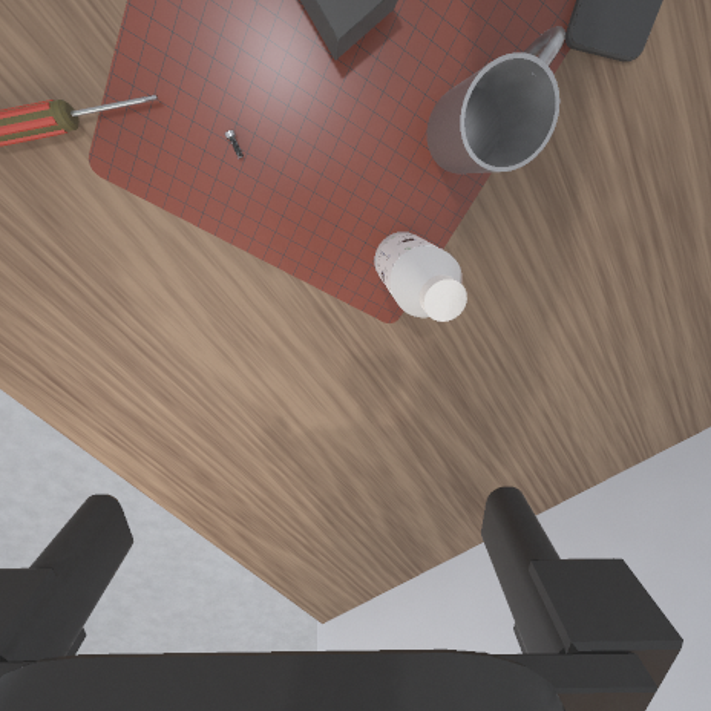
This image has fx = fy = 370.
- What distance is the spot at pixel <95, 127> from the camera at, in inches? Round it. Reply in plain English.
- The estimated depth of the spot at pixel <95, 127> from the camera is 12 in.
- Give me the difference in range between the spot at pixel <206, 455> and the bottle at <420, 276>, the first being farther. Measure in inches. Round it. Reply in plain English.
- The additional distance from the camera to the spot at pixel <206, 455>, beyond the bottle at <420, 276>, is 8 in.
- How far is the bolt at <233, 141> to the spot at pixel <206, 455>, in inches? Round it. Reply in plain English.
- distance from the bolt at <233, 141> to the spot at pixel <206, 455> is roughly 14 in
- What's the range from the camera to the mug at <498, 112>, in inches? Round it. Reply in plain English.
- The estimated depth of the mug at <498, 112> from the camera is 13 in.
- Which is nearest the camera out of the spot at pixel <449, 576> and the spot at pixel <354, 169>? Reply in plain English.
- For the spot at pixel <449, 576> versus the spot at pixel <354, 169>, closer to the camera is the spot at pixel <354, 169>.
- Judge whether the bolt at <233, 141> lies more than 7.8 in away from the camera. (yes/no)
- Yes.
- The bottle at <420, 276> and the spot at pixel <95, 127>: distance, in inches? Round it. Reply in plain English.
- The 3D distance between the bottle at <420, 276> and the spot at pixel <95, 127> comes to 12 in.
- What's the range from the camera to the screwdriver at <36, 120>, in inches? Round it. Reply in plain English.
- In camera coordinates, the screwdriver at <36, 120> has a depth of 11 in.
